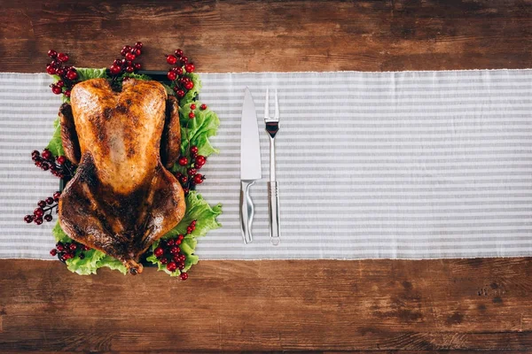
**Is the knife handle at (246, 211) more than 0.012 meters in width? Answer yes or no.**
yes

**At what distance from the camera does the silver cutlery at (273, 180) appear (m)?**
1.25 meters

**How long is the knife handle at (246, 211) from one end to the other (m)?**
0.13 meters

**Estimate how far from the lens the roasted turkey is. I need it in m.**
1.07 meters

